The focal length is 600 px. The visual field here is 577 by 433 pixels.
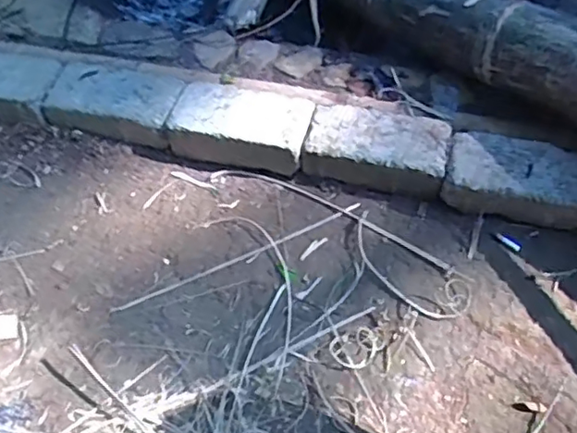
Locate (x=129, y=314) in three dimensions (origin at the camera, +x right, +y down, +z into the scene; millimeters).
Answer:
(-210, 129, 800)

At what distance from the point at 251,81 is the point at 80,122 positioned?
0.275 m

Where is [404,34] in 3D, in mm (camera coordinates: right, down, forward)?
(189, -296, 969)

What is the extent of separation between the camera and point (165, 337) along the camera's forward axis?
2.567 feet

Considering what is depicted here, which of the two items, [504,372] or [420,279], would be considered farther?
[420,279]

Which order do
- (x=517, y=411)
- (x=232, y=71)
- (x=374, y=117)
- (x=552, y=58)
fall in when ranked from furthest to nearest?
(x=232, y=71), (x=374, y=117), (x=552, y=58), (x=517, y=411)

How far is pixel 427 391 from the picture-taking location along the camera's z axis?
72.3cm

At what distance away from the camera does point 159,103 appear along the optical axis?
3.076ft

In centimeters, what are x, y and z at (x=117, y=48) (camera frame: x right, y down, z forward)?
(-29.4, -28.9, 104.0)

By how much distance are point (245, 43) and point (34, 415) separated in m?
0.673

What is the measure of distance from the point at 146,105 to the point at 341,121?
0.304 metres

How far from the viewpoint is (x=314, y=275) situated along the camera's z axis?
0.823 meters

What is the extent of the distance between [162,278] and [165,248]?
51mm

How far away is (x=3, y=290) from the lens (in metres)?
0.836

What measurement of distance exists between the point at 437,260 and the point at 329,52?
1.346 feet

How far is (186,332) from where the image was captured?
0.785 meters

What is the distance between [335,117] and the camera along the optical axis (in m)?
0.903

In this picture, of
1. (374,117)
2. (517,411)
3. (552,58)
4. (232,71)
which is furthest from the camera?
(232,71)

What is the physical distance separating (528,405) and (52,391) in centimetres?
57.8

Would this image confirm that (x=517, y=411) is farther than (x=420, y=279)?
No

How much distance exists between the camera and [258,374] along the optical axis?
0.740 metres

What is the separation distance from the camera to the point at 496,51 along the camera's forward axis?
0.844 meters
